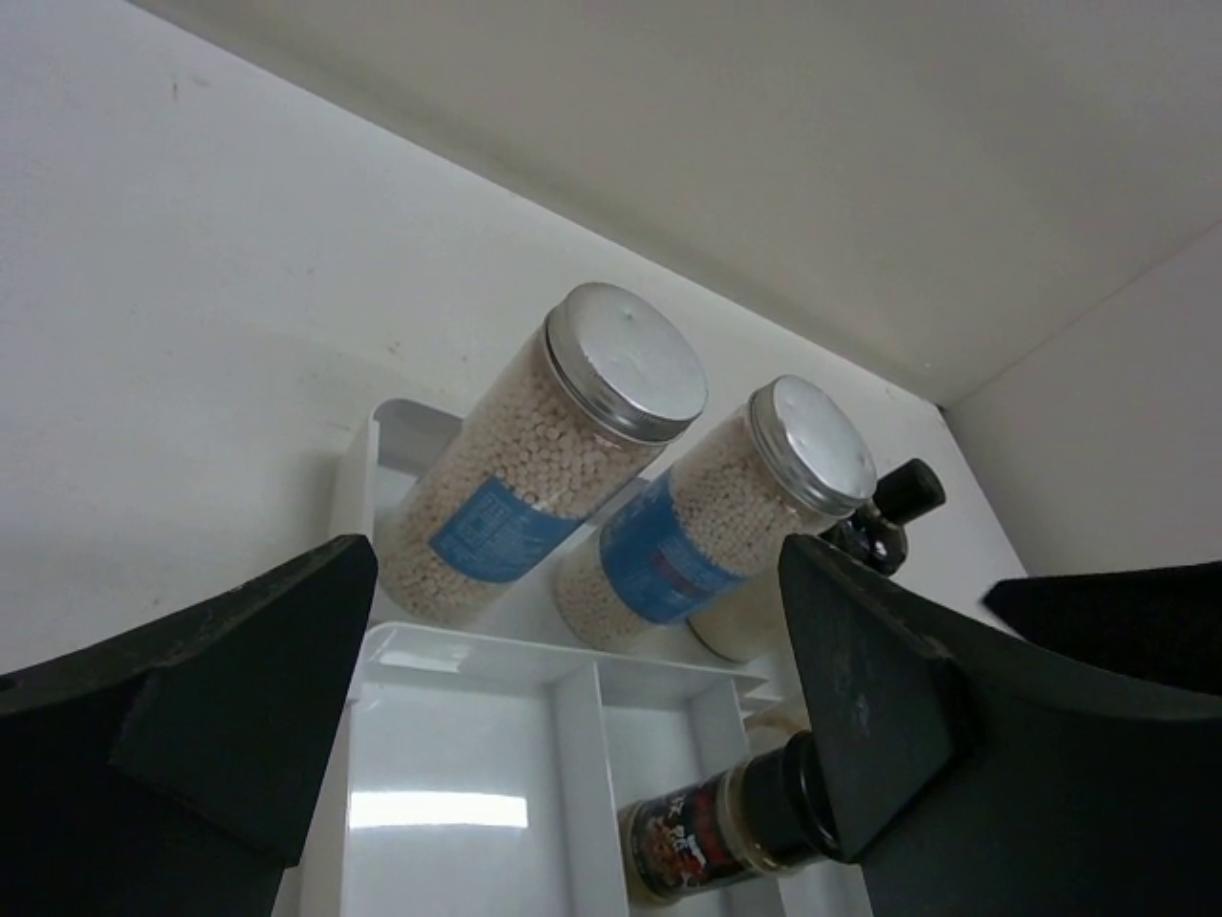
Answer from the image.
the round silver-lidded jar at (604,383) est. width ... 5.4 centimetres
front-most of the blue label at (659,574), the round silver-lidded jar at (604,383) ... The round silver-lidded jar
